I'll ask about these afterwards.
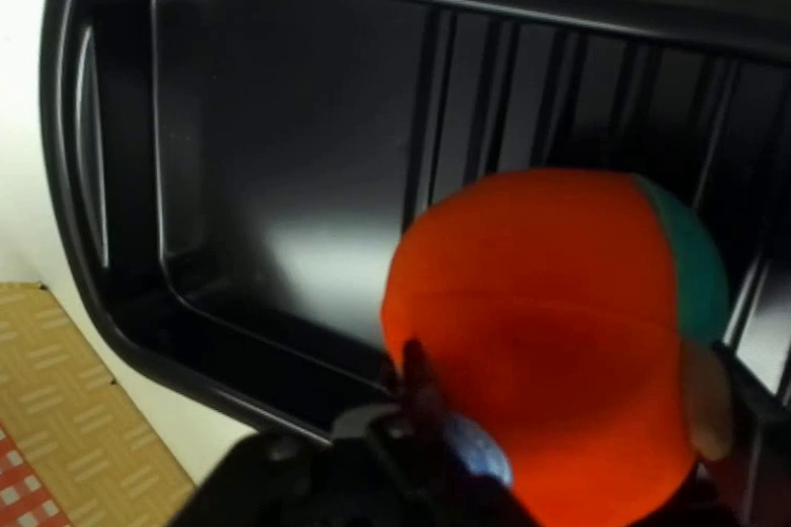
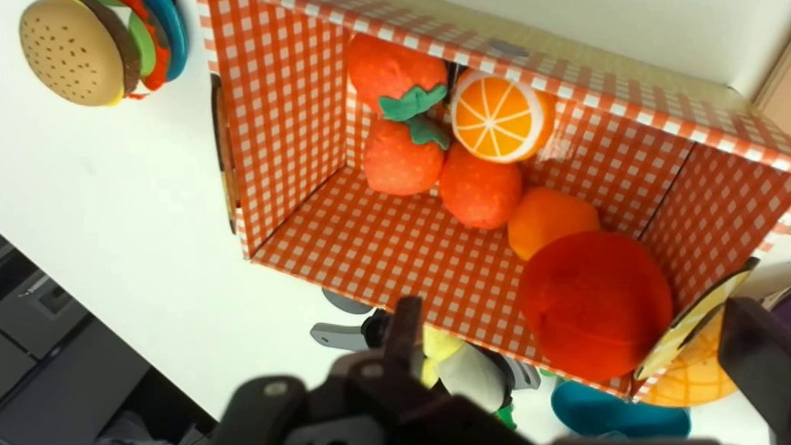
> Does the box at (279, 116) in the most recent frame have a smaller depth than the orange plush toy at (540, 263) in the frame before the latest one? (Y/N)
N
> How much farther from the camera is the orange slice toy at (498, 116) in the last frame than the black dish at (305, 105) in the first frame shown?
5.9cm
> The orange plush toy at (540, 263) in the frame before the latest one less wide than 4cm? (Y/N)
N
